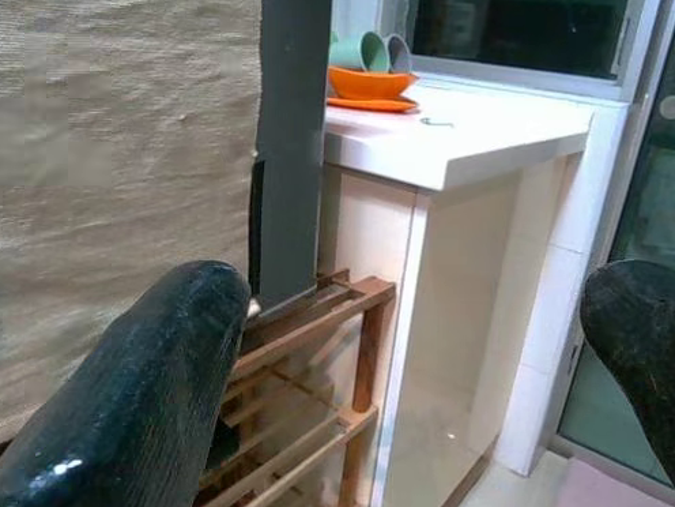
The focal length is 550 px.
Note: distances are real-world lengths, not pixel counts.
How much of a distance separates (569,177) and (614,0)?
12.83 inches

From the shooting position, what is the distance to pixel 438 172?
57.8 centimetres

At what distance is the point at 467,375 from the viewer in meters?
0.916

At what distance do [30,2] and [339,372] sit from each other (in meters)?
0.544

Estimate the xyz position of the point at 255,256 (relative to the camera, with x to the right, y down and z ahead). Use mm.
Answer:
(-68, 3, 476)

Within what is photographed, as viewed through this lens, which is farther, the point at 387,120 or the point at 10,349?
the point at 387,120

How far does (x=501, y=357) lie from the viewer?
1.040 meters

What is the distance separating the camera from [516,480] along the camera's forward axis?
46.81 inches

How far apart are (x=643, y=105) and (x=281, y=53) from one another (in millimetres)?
834

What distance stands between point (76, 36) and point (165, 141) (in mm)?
81

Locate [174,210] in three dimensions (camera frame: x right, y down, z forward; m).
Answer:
(-0.110, -0.029, 0.385)

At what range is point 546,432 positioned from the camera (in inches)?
48.32

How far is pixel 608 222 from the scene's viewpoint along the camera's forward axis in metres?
1.060

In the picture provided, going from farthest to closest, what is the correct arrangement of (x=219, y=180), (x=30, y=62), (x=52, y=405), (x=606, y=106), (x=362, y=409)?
(x=606, y=106) → (x=362, y=409) → (x=219, y=180) → (x=30, y=62) → (x=52, y=405)

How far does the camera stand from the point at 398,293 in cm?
66.6

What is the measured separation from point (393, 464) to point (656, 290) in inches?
29.82

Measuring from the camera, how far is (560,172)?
97.7 centimetres

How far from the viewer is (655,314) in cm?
7.7

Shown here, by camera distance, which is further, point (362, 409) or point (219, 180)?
point (362, 409)

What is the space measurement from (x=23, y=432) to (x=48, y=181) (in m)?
0.284

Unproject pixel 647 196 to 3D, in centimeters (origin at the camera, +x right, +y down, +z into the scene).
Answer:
(63.0, -11.4, 107.6)

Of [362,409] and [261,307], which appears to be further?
[362,409]

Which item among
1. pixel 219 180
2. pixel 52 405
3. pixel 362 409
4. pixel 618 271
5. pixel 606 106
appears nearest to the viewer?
pixel 52 405
